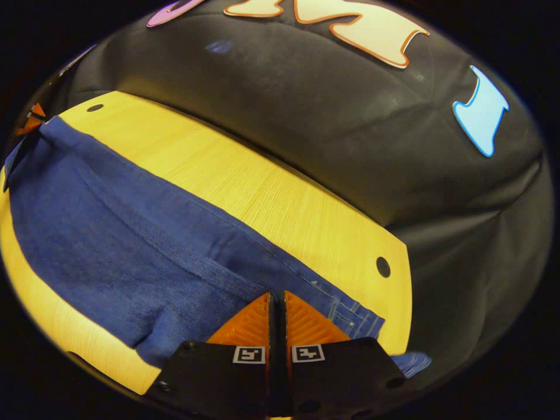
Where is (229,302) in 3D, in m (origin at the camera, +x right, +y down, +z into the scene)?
(-0.046, 0.097, 0.148)

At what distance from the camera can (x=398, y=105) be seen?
18.8cm

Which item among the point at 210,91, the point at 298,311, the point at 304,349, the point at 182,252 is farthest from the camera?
the point at 210,91

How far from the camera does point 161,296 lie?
0.12m

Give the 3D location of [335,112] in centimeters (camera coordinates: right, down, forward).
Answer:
(8.2, -16.5, 23.3)

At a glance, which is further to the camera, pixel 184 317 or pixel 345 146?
pixel 345 146

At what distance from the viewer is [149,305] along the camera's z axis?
11.0 centimetres

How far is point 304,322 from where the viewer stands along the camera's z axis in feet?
0.32

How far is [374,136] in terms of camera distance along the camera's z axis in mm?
248

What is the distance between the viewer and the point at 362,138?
261 millimetres

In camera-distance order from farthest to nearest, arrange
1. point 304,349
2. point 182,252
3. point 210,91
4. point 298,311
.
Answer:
point 210,91
point 182,252
point 298,311
point 304,349

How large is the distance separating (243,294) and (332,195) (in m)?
0.31

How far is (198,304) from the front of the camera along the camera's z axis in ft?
0.44

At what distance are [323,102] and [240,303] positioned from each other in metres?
0.30

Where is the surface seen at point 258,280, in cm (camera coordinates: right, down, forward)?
(-2.1, 8.0, 17.5)

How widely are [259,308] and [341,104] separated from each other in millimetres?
292

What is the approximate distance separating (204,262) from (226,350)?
11.6cm

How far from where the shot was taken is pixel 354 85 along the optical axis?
0.19 m

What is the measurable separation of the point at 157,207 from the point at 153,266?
3.08 inches

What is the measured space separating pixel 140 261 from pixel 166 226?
52 mm

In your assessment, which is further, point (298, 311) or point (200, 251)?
point (200, 251)

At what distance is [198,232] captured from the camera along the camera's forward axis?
184 millimetres
